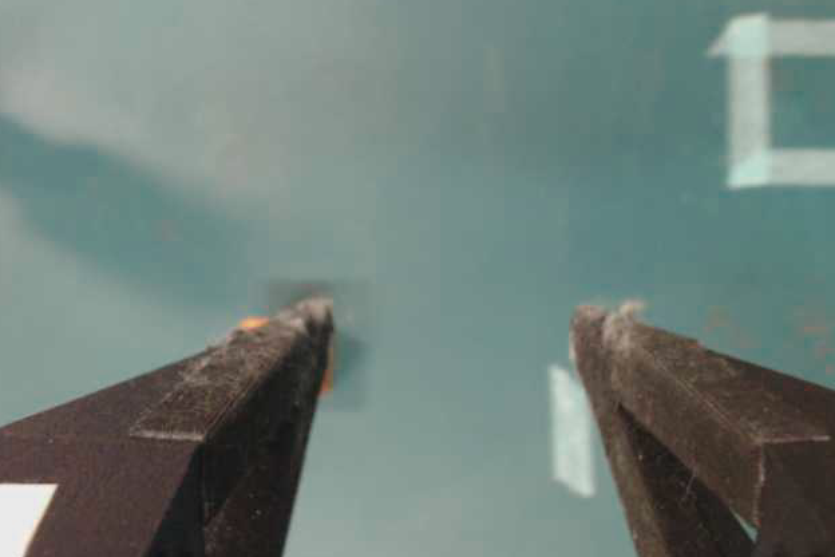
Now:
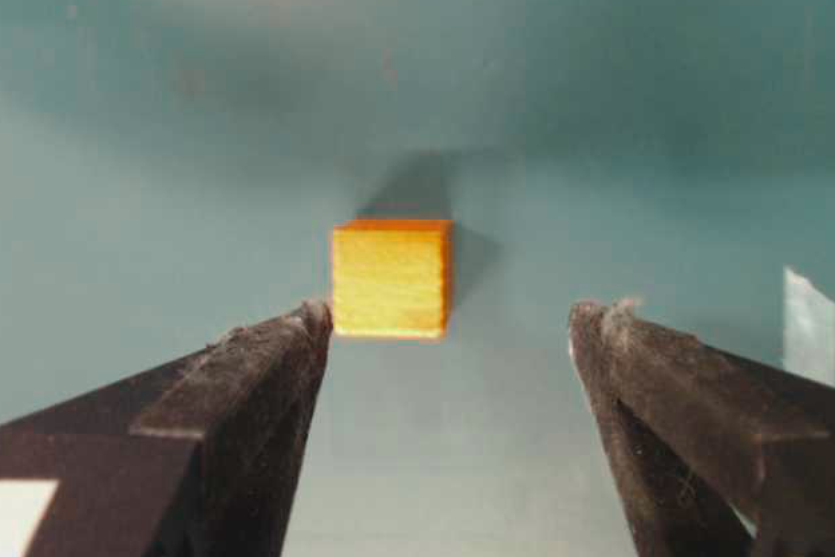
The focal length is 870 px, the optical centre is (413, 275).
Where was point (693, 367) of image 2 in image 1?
on the gripper
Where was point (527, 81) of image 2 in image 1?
[375, 208]
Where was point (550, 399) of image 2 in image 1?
[386, 425]
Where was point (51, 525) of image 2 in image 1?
on the gripper
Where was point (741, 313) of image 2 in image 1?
[514, 365]
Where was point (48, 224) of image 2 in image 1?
[53, 294]
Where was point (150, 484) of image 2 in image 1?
on the gripper
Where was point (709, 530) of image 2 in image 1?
on the gripper
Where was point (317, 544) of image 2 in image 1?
hidden
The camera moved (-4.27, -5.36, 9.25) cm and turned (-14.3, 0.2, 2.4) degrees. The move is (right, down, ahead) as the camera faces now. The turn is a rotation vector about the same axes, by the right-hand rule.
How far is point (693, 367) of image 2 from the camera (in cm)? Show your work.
In image 1: it moves with the camera, so can't triangulate
Estimated depth ≈ 11.7 cm
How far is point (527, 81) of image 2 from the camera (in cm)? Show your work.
In image 1: (375, 208)
Lens distortion: small
With the camera's turn undone = (375, 208) rotated by (14.3, -0.2, -2.4) degrees = (362, -18)
Parallax in x = 362 − 527 = -165 px
Pixels from centre = 362 − 413 = -51 px
Depth = (focal length × move right − pixels from centre × move ahead) / parallax = (870 × (-4.27) − (-51) × 9.25) / (-165) = (-3714.9 − (-471.75)) / (-165) = -3243.15 / (-165) = 19.7 cm
